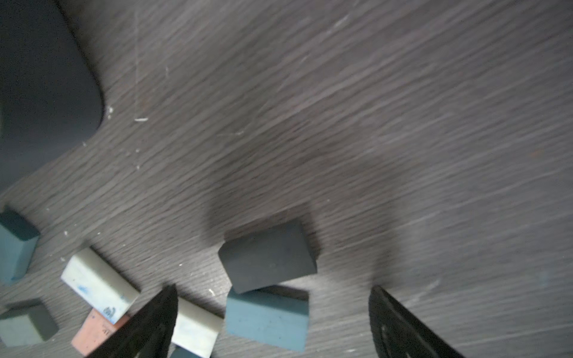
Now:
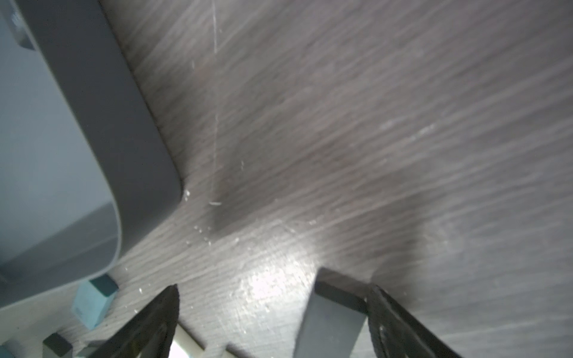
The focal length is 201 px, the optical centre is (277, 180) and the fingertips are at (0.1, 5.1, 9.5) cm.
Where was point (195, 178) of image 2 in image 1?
[118, 91]
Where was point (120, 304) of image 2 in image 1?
[44, 252]
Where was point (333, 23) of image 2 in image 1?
out of view
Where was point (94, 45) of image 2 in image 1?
out of view
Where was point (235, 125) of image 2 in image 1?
[157, 25]
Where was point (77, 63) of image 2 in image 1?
out of view
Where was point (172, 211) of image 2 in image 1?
[94, 132]
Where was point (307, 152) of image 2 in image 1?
[232, 52]
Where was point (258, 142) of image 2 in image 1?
[181, 43]
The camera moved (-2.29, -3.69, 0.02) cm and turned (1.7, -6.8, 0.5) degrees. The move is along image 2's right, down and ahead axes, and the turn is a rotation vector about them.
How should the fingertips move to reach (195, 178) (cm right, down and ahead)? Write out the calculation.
Same point in image 1: (118, 91)
Lens distortion: small
Without the rotation = (118, 91) rotated by (-1.7, 6.8, -0.5) degrees = (155, 106)
Disparity in y = 106 − 178 = -72 px
Pixels from centre = 106 − 180 = -74 px
Depth = (focal length × move down − pixels from centre × move ahead) / disparity = (201 × (-3.69) − (-74) × 0.02) / (-72) = (-741.69 − (-1.48)) / (-72) = -740.21 / (-72) = 10.3 cm
Right of the camera = (x − centre x) × depth / focal length = (195 − 277) × 10.3 / 201 = -4.2 cm
Down from the camera = (y − centre y) × depth / focal length = (178 − 180) × 10.3 / 201 = -0.1 cm
From the fingertips = (right, down, depth) − fingertips = (-4.2, -0.1, 10.3) − (0.1, 5.1, 9.5) = (-4.3, -5.2, 0.8) cm
Would closing now pinch that exact spot? no
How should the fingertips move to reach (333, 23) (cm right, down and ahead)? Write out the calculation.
Same point in image 1: out of view, so can't triangulate
Depth ≈ 7.6 cm
Right of the camera ≈ 2.2 cm
Down from the camera ≈ -5.6 cm
From the fingertips = (right, down, depth) − fingertips = (2.2, -5.6, 7.6) − (0.1, 5.1, 9.5) = (2.1, -10.7, -1.9) cm
Would closing now pinch that exact spot? no
